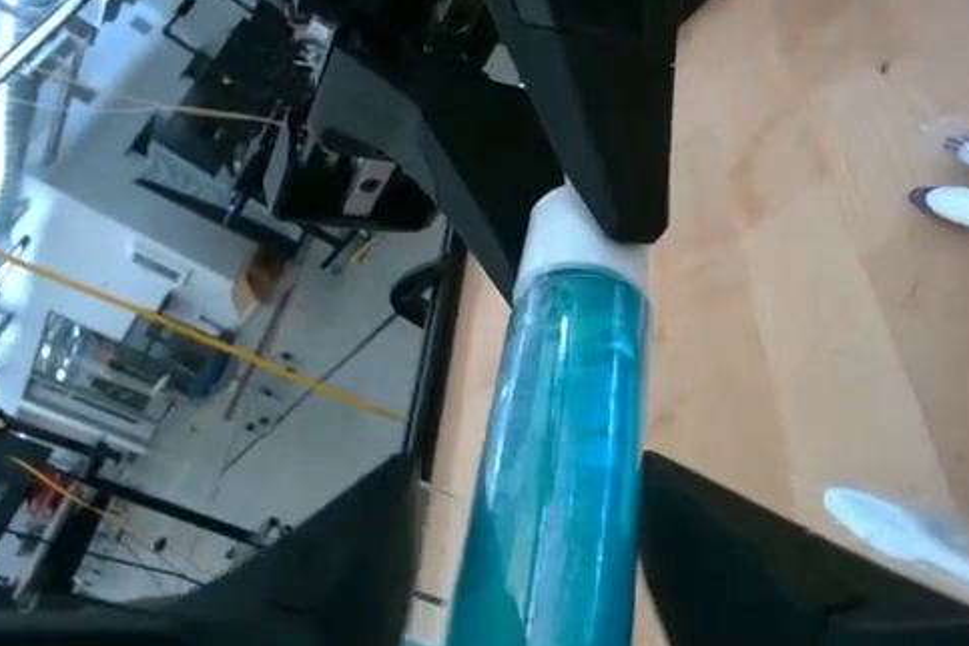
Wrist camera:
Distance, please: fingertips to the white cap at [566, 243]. about 3.9 centimetres
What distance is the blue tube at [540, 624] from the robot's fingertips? about 4.3 centimetres
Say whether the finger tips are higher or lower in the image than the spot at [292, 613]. higher
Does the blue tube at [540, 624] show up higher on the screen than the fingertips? no
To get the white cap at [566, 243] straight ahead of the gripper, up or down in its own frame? up
